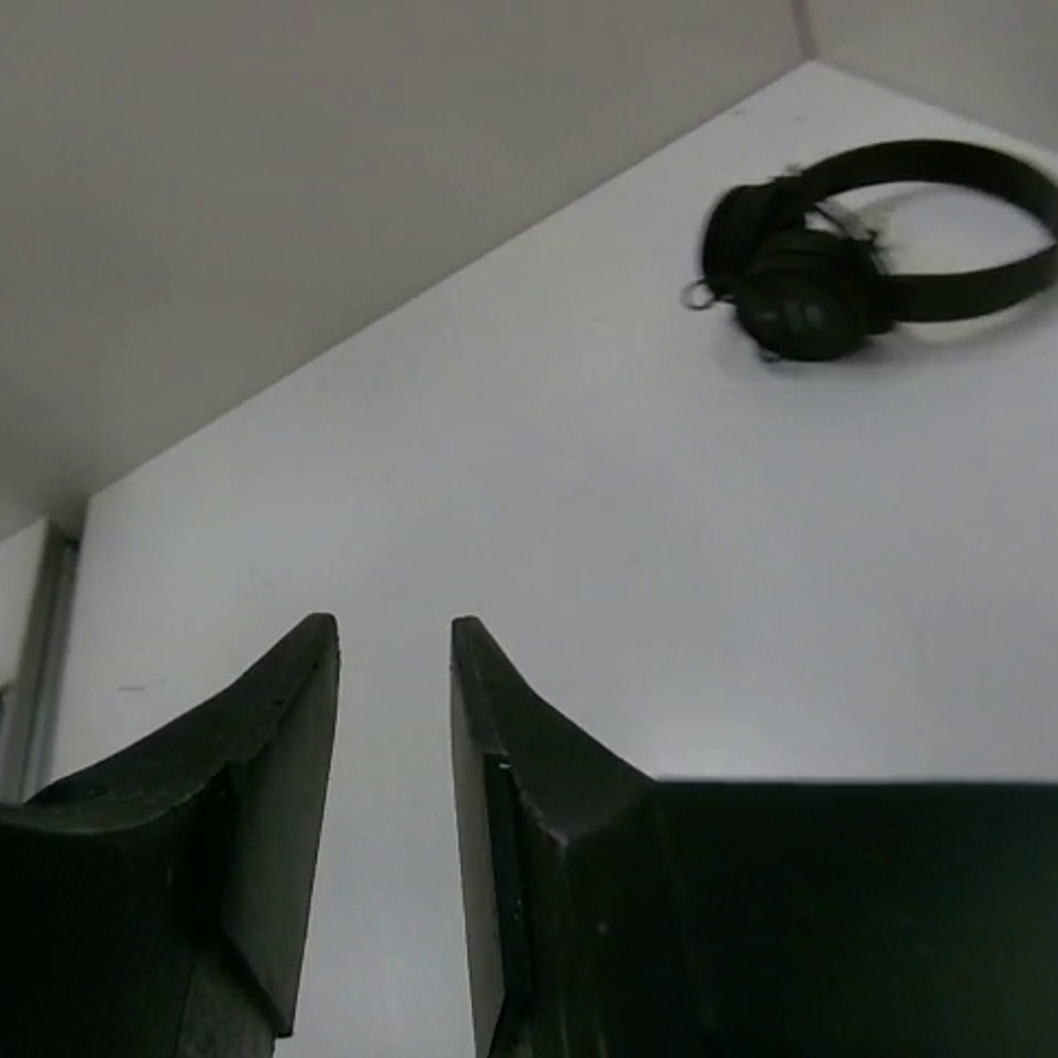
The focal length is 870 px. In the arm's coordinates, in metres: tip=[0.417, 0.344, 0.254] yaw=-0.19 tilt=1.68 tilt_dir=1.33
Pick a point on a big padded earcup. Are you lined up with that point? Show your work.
Big padded earcup: pixel (805, 298)
Going straight down, the gripper lands at: (713, 1035)
Offset right in the image ≈ 0.133 m
Offset up in the image ≈ 0.298 m
Image right, in the arm's axes = (cos(yaw), sin(yaw)) = (cos(-0.19), sin(-0.19)) = (0.982, -0.189)
Image up, in the arm's axes = (-sin(yaw), cos(yaw)) = (0.189, 0.982)
Move = offset right · image right + offset up · image up = 0.133 · (0.982, -0.189) + 0.298 · (0.189, 0.982) = (0.187, 0.267) m
Target = tip + move = (0.417, 0.344) + (0.187, 0.267) = (0.604, 0.611) m
Length of the move = √(0.187² + 0.267²) = 0.326 m
Lined up (within 0.02 m)? 0.326 ≥ 0.02, so no
